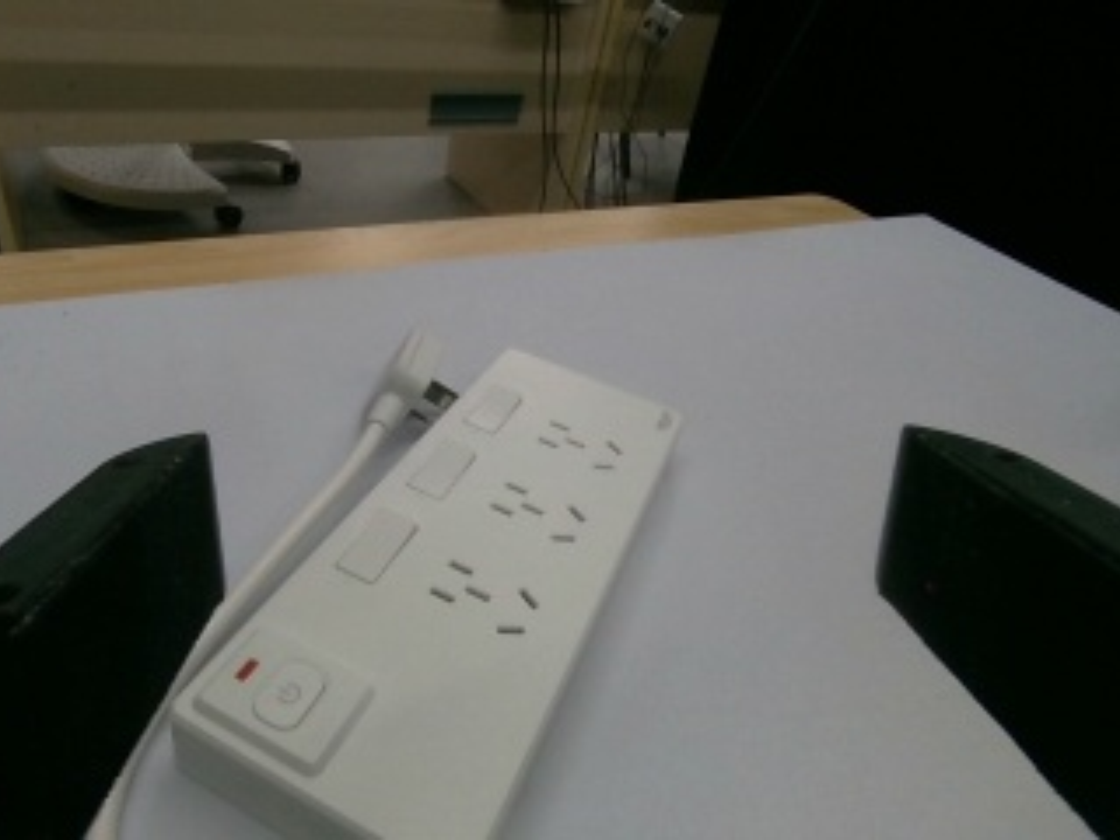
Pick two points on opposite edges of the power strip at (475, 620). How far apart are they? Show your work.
Actual size ≈ 8.4 cm
Endpoints: (319, 549), (573, 665)
Apparent size = √((573 − 319)² + (665 − 549)²) = 279 px
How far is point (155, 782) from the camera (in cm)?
19.9
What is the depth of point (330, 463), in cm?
30.4
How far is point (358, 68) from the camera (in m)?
1.35
